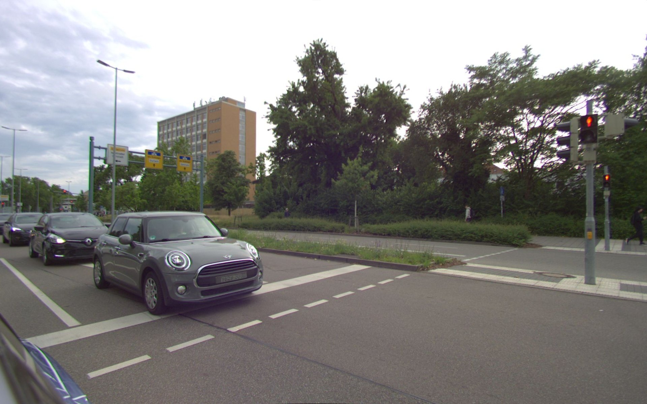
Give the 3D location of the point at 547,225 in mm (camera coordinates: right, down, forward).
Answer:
(13795, 1454, 20250)

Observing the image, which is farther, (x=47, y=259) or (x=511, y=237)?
(x=511, y=237)

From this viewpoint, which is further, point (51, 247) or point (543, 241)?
point (543, 241)

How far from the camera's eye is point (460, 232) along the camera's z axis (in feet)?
57.0

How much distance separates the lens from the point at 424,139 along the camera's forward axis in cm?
2856

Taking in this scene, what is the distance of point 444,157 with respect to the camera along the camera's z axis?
2646 cm

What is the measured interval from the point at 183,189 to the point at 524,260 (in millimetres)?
60559

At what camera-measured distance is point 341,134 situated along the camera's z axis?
103ft

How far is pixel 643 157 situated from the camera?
18914 mm

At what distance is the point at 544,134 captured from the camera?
942 inches

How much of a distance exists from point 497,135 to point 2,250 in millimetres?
28067

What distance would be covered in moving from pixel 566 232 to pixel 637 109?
13018mm

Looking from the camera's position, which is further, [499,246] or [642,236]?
[642,236]

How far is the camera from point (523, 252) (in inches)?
497

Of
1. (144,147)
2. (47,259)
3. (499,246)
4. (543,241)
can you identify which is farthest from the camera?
(144,147)

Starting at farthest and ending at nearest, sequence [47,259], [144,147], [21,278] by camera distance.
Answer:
[144,147] → [47,259] → [21,278]

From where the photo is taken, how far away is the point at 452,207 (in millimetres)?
24783

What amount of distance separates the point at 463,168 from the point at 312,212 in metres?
14.6

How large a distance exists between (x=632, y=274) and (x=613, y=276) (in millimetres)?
1016

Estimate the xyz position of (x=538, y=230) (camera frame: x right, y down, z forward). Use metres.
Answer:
(13.43, 1.75, 20.50)

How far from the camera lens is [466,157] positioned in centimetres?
2381

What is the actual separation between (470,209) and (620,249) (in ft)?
29.0

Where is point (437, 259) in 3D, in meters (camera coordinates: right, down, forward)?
(2.97, 1.42, 8.43)
